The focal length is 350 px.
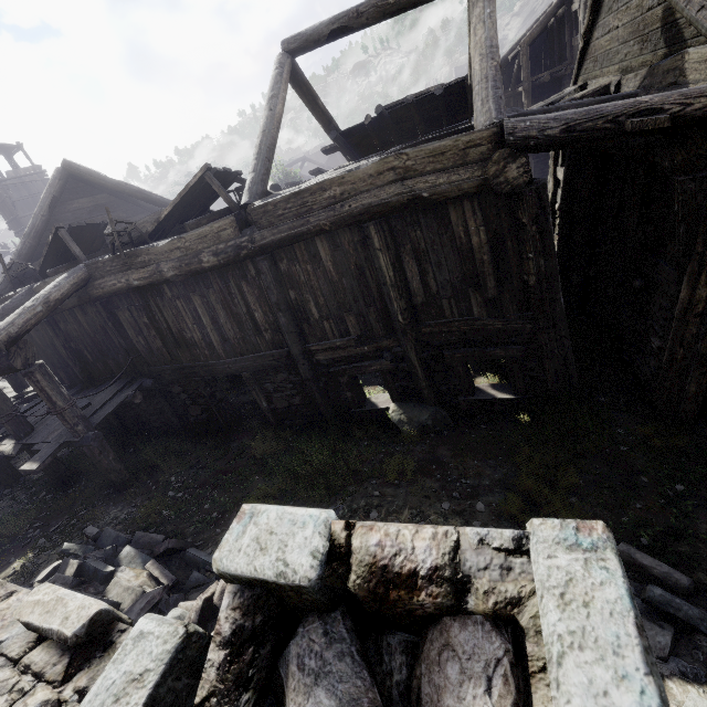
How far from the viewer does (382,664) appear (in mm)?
1281

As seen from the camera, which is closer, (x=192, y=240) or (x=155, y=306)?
(x=192, y=240)

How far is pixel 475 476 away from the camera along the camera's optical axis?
6.02 m

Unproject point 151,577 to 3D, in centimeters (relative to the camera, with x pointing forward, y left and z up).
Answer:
(568, 324, -359)

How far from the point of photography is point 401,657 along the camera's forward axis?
4.17ft

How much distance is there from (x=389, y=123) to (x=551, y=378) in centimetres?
965

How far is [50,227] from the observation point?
39.4 ft

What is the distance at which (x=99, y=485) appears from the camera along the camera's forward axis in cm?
907

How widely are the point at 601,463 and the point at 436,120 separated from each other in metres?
11.5

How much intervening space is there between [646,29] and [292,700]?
10.1m

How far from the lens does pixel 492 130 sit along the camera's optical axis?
491 centimetres

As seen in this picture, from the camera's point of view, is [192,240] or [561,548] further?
[192,240]

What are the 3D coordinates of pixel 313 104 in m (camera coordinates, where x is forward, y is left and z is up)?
(10.56, 1.20, 7.44)

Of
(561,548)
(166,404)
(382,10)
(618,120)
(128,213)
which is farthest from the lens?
(128,213)

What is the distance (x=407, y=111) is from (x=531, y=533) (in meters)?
13.1

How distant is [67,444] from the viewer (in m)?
8.16

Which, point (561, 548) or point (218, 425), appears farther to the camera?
point (218, 425)

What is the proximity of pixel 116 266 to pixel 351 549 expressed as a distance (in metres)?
9.04

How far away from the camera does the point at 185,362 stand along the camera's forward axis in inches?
355

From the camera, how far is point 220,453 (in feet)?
28.3

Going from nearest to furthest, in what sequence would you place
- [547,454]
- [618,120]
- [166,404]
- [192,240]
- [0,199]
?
[618,120]
[547,454]
[192,240]
[166,404]
[0,199]

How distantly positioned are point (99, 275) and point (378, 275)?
21.8 feet

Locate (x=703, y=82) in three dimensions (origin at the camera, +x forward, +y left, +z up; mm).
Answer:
(4801, -4748, 3683)
